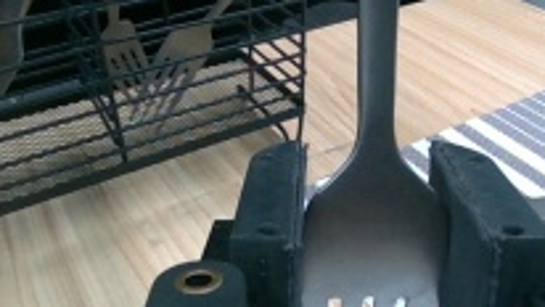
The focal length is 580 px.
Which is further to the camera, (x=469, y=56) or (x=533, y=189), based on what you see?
(x=469, y=56)

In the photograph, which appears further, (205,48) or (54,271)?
(205,48)

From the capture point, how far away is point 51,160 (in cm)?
33.5

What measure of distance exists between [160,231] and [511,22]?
0.359 m

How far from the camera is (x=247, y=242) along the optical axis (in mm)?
75

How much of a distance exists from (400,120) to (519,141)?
0.240 ft

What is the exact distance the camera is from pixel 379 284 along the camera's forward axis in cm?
10.2

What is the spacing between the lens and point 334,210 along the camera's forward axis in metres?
0.093

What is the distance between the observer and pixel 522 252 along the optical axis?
0.073 meters

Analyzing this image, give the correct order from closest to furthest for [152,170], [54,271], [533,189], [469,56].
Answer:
[54,271], [533,189], [152,170], [469,56]

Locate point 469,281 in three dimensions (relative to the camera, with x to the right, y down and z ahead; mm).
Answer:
(29, 19, 82)

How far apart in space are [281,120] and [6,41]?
13.9 centimetres

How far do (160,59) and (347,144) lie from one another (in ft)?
0.387

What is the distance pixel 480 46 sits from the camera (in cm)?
44.4

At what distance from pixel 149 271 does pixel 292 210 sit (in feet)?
0.654

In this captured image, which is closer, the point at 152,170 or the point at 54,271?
the point at 54,271

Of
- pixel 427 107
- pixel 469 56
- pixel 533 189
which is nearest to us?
pixel 533 189

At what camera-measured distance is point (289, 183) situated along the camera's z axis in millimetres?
91

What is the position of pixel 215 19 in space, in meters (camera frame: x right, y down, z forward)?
(-0.028, -0.067, 0.290)

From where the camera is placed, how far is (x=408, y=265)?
0.099 meters

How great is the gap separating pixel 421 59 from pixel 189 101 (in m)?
0.178

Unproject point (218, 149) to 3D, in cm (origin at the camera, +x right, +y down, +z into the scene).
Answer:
(-3.1, -0.2, 34.3)

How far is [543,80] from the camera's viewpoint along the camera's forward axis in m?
0.397
